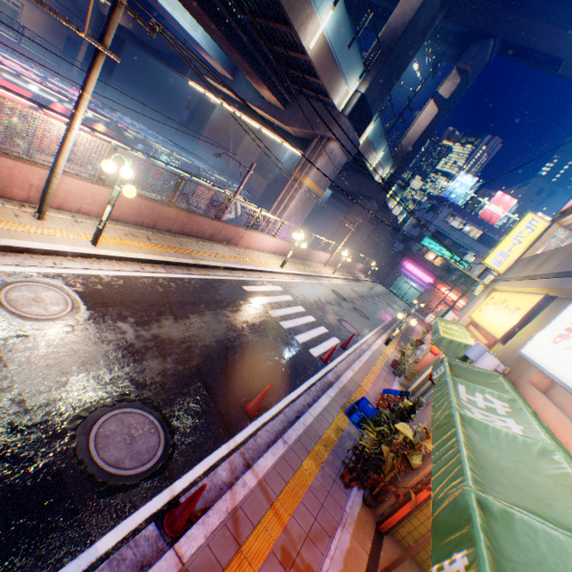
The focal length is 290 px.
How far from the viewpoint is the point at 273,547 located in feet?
13.1

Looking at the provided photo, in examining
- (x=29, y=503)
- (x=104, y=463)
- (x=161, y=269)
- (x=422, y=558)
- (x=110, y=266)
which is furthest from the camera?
(x=161, y=269)

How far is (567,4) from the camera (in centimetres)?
2094

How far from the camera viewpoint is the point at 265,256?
1706cm

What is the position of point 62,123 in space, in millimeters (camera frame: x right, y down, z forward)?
(-5229, -3789, 6680)

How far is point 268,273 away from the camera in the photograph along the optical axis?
49.6 ft

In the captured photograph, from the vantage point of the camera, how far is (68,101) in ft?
53.1

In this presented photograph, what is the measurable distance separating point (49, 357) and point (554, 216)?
1636 centimetres

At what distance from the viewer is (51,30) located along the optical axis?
116 feet

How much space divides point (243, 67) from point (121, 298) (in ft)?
51.9

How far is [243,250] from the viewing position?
1523 centimetres

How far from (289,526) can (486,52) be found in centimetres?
3857

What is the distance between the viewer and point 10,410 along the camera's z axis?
146 inches

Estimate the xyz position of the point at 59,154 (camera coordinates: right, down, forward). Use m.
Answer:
(-5.14, -2.99, 6.49)

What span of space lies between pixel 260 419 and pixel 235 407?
0.62m

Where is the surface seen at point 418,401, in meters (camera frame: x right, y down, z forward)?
(2.81, 2.45, 6.06)

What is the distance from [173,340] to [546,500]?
20.9ft

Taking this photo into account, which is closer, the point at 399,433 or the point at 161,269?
the point at 399,433

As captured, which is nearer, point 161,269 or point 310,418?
point 310,418

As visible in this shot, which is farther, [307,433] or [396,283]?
[396,283]

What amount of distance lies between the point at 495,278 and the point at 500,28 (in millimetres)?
26142

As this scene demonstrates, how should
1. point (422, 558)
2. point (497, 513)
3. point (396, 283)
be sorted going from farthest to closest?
1. point (396, 283)
2. point (422, 558)
3. point (497, 513)

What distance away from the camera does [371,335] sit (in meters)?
17.1
